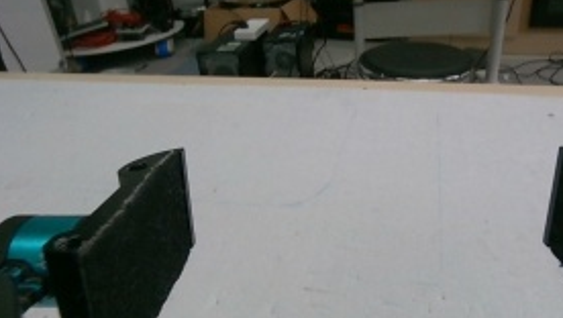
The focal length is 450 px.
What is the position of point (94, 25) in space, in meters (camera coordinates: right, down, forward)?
(-1.185, -0.856, 2.937)

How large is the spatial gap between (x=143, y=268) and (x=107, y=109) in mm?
409

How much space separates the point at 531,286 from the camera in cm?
20.1

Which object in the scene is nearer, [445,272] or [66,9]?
[445,272]

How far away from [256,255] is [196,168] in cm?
11.2

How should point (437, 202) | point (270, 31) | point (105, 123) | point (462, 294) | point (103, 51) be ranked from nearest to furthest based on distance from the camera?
1. point (462, 294)
2. point (437, 202)
3. point (105, 123)
4. point (270, 31)
5. point (103, 51)

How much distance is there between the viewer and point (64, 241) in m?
0.07

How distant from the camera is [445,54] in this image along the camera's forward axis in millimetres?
1227

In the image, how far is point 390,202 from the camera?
270mm

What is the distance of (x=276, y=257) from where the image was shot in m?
0.24

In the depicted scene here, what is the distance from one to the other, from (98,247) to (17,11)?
2555 millimetres

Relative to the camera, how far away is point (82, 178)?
1.110 feet

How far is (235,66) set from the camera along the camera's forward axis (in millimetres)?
1689

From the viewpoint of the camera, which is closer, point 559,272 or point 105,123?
point 559,272

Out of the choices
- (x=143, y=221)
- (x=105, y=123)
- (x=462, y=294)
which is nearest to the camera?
(x=143, y=221)

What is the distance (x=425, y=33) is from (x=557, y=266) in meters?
1.86

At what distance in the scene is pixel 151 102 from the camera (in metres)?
0.46

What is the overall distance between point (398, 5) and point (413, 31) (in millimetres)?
132

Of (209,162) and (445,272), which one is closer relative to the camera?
(445,272)

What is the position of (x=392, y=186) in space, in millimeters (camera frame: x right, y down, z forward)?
(73, 18, 286)

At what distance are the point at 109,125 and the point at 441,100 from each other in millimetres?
305

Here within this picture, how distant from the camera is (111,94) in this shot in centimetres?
49.2

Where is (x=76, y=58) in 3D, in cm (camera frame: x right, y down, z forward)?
(-127.7, -63.5, 289.3)
